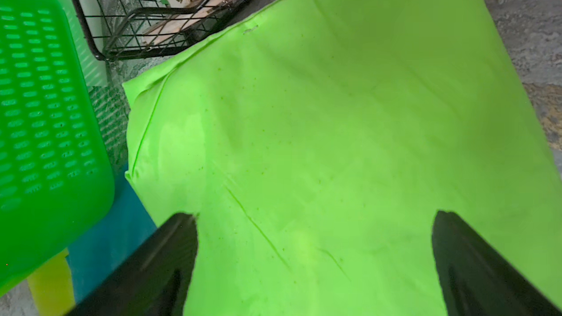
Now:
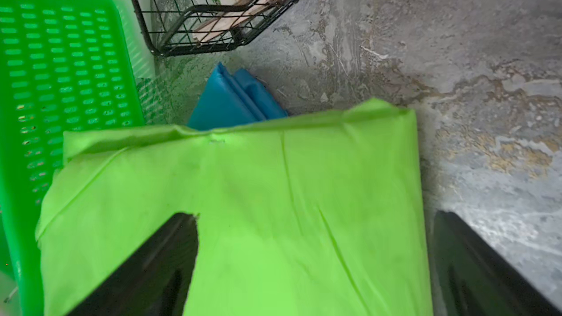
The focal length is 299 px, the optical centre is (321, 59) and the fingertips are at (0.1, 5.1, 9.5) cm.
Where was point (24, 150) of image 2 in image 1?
out of view
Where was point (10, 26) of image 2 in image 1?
out of view
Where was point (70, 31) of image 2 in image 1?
[10, 31]
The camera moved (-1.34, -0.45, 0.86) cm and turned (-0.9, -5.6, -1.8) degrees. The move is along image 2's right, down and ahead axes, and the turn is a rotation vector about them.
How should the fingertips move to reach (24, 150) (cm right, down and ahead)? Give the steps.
In image 1: out of view, so can't triangulate
Depth ≈ 19.4 cm
Right of the camera ≈ -19.3 cm
Down from the camera ≈ 5.6 cm
Offset = (right, down, depth) − fingertips = (-19.3, 5.6, 19.4) − (0.1, 5.1, 9.5) = (-19.4, 0.5, 9.9) cm
Between the fingers? no
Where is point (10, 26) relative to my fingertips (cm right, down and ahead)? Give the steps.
In image 1: out of view, so can't triangulate
Depth ≈ 20.7 cm
Right of the camera ≈ -21.5 cm
Down from the camera ≈ -2.1 cm
Offset = (right, down, depth) − fingertips = (-21.5, -2.1, 20.7) − (0.1, 5.1, 9.5) = (-21.6, -7.2, 11.2) cm
Between the fingers? no
